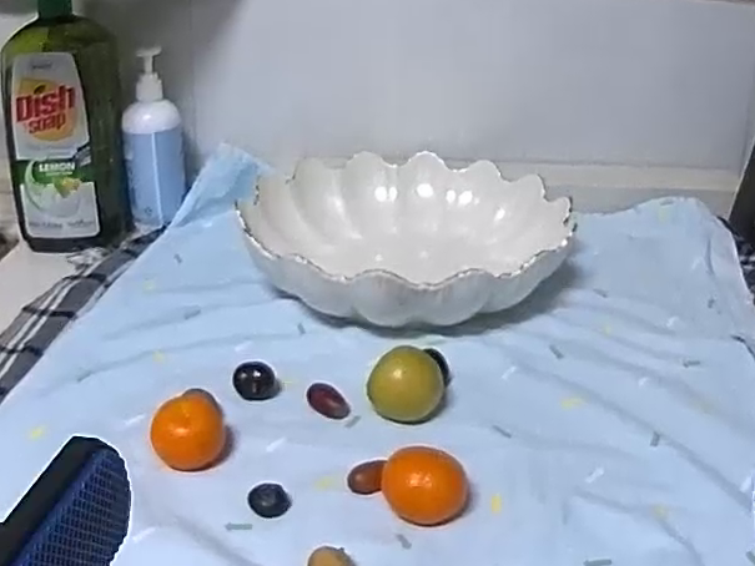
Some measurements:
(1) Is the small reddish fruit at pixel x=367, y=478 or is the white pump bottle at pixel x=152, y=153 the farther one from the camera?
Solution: The white pump bottle
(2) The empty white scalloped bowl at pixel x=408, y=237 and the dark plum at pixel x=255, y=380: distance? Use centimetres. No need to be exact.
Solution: 28cm
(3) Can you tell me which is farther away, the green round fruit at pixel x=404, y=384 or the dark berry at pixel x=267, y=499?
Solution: The green round fruit
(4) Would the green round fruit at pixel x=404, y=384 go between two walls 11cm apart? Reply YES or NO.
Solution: YES
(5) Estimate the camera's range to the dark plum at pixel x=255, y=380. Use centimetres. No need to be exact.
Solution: 49cm
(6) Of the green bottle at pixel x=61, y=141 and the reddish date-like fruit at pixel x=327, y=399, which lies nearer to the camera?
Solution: The reddish date-like fruit
